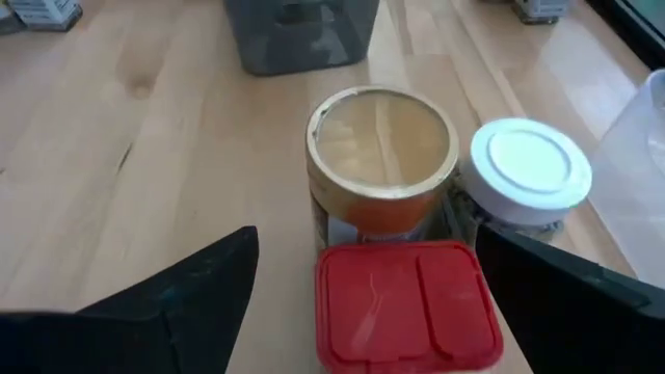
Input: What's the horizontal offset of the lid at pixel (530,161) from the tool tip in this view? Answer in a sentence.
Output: The lateral shift required before the jaws line up with the lid at pixel (530,161) is 6.4 centimeters right.
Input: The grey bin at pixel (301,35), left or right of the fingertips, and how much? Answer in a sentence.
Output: The side offset from the fingertips to the grey bin at pixel (301,35) works out to 3.8 centimeters left.
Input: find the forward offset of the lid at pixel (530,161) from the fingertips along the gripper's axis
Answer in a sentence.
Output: Ignoring sideways offset, the lid at pixel (530,161) is ahead of the fingertips along the gripper's pointing direction by 2.8 centimeters.
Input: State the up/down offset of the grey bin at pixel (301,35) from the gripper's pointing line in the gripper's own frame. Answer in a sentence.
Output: In the gripper's frame, the grey bin at pixel (301,35) sits relative to its pointing line, up or down, at 7.5 centimeters up.
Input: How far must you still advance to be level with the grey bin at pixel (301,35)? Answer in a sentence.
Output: For the fingertips to be even with the grey bin at pixel (301,35), the arm must advance 21.8 centimeters.
